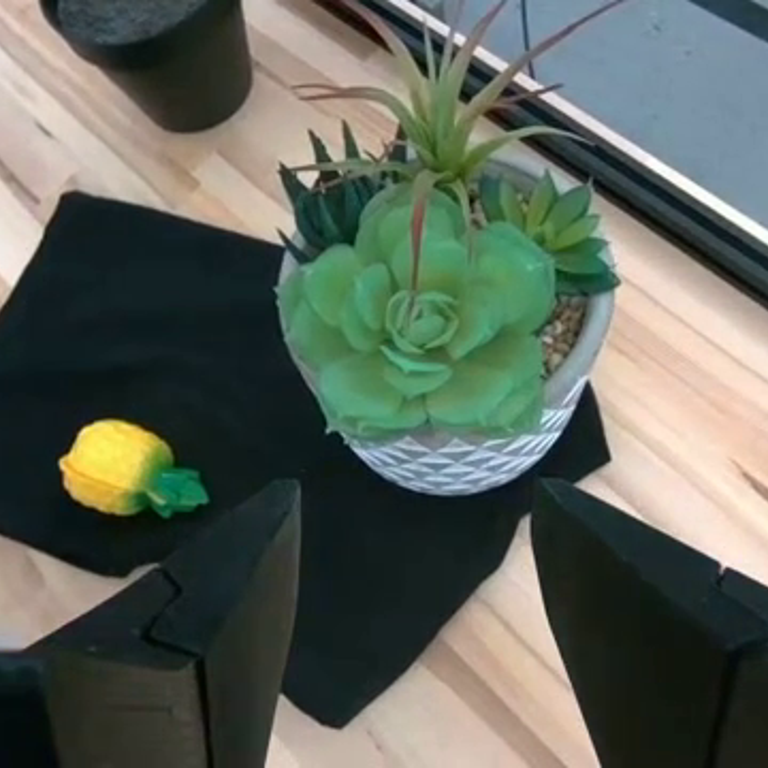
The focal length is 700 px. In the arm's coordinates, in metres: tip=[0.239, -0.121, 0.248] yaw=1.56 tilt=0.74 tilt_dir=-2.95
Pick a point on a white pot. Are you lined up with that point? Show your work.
White pot: pixel (457, 461)
Going straight down, the gripper lands at: (476, 610)
Error right in the image ≈ -0.003 m
Error up in the image ≈ 0.056 m
Image right, in the arm's axes = (cos(yaw), sin(yaw)) = (cos(1.56), sin(1.56)) = (0.011, 1.000)
Image up, in the arm's axes = (-sin(yaw), cos(yaw)) = (-1.000, 0.011)
Move = error right * image right + error up * image up = -0.003 * (0.011, 1.000) + 0.056 * (-1.000, 0.011) = (-0.056, -0.002) m
Goal = tip + move = (0.239, -0.121) + (-0.056, -0.002) = (0.183, -0.123) m
Length of the move = sqrt((-0.056)^2 + (-0.002)^2) = 0.056 m
Lined up (within 0.02 m)? 0.056 >= 0.02, so no
